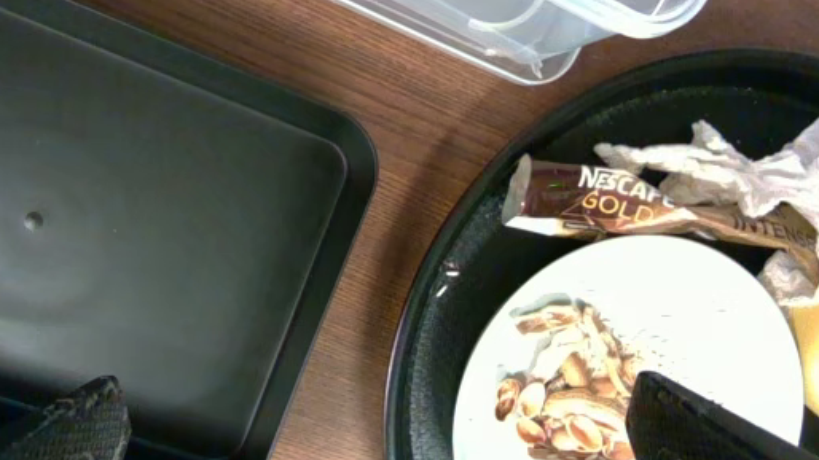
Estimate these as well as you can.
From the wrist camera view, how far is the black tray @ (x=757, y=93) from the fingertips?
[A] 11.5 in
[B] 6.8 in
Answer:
[A] 11.5 in
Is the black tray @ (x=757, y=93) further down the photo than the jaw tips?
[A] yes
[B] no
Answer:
[B] no
